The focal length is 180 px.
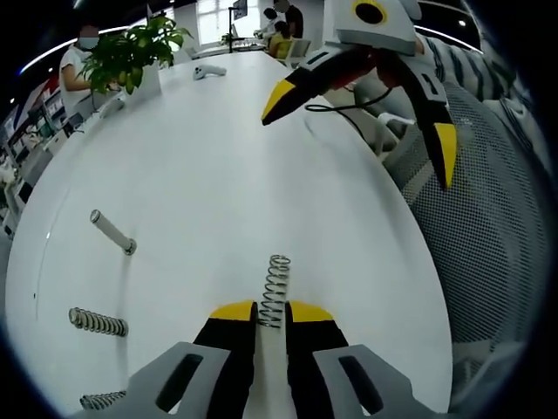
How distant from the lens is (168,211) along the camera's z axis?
6.55 inches

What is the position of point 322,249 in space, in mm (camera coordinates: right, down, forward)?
(39, 26, 148)

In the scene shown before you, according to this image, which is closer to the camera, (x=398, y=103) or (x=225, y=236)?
(x=225, y=236)

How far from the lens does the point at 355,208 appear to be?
0.172m

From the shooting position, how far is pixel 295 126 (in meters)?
0.257

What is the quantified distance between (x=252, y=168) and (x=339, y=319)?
170 mm

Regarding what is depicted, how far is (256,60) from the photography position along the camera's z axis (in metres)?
0.699

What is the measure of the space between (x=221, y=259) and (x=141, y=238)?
9.0cm

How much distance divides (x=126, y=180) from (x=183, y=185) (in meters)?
0.109

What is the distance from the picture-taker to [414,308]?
0.113m

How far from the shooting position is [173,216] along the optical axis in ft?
0.534

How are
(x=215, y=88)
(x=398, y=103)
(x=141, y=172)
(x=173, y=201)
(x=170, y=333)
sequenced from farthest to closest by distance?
(x=398, y=103) → (x=215, y=88) → (x=141, y=172) → (x=173, y=201) → (x=170, y=333)

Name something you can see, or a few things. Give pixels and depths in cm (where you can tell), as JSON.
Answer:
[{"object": "potted plant", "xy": [131, 52]}, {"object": "small steel spring", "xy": [275, 291], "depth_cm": 12.8}]

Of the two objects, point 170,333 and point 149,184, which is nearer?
point 170,333

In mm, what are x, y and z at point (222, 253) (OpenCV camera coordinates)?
(-42, 29, 144)

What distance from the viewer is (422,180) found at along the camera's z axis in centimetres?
18.1

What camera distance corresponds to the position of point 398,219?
0.165 m

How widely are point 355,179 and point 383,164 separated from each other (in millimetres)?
73
